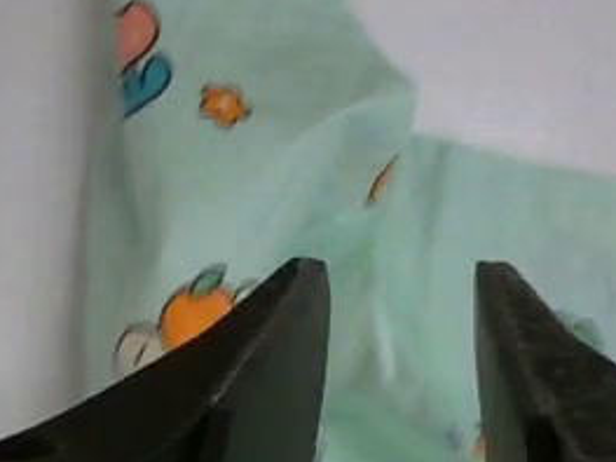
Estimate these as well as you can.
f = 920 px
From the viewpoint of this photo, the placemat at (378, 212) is 35.4 centimeters away.
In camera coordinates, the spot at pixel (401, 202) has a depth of 36.3 centimeters.
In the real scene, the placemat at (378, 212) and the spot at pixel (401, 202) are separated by 1.4 centimeters, point to point.
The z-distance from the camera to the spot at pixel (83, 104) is 33.3 centimeters.
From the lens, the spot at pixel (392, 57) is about 36.7 centimeters away.
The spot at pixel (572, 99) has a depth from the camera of 39.0 centimeters.
